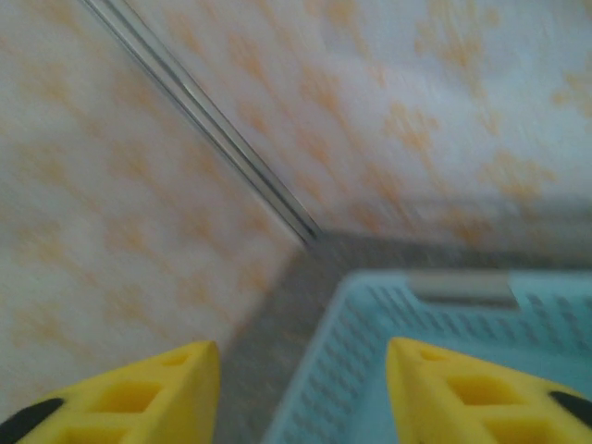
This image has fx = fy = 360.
How far is the blue basket at pixel [527, 324] from the end effector fingertips?
Answer: Approximately 9.0 in
